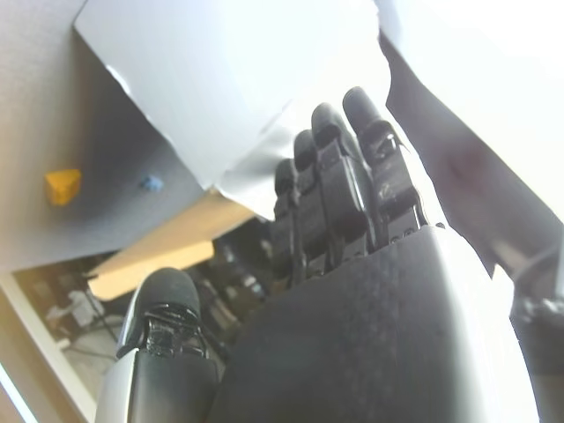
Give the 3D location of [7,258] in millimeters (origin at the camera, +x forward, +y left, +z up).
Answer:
(352, 366, -42)

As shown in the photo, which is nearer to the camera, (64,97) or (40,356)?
(64,97)

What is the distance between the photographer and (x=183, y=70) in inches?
7.00

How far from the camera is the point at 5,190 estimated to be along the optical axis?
278 millimetres

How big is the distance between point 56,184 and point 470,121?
1.768ft

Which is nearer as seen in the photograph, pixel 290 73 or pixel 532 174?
pixel 290 73

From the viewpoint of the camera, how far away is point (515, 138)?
38.9 cm

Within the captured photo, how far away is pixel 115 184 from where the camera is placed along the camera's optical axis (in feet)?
1.266

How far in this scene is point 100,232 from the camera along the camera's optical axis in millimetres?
450

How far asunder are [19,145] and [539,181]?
60.6 centimetres

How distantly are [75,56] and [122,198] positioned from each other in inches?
9.15

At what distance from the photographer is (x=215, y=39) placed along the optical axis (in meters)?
0.170

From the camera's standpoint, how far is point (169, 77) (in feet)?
0.595

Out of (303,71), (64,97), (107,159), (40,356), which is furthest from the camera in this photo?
(40,356)

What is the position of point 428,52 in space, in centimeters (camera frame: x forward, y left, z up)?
(39.6, -17.4, 23.7)

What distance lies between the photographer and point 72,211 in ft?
1.211

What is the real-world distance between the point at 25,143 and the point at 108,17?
0.148 metres

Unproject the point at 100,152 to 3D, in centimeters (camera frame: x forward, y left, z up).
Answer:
(32.5, 22.6, 8.1)

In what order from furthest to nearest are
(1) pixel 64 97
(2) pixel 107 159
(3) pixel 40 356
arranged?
(3) pixel 40 356, (2) pixel 107 159, (1) pixel 64 97

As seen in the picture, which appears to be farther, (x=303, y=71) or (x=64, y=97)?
(x=64, y=97)

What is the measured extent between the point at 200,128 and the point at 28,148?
8.17 inches

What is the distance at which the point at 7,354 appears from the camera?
0.479 metres

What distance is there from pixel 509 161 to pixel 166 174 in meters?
0.513
